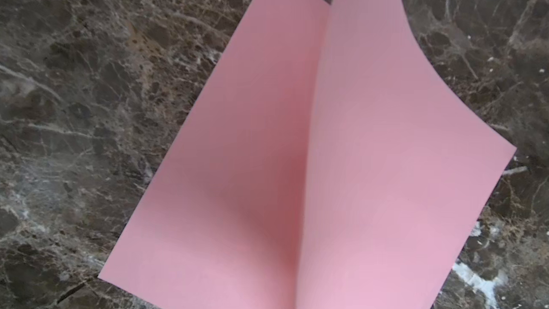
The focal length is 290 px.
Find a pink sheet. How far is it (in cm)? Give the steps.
Pixel: (261, 192)
Edges: (210, 77), (476, 218)
Apparent size = √((476 − 210)² + (218 − 77)²) = 301 px
True size ≈ 18.9 cm
Distance = focal length × true size ÷ apparent size = 290 × 18.9 ÷ 301 = 18.2 cm
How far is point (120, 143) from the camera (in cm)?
15.4
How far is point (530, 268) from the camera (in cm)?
20.0
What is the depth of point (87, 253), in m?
0.15
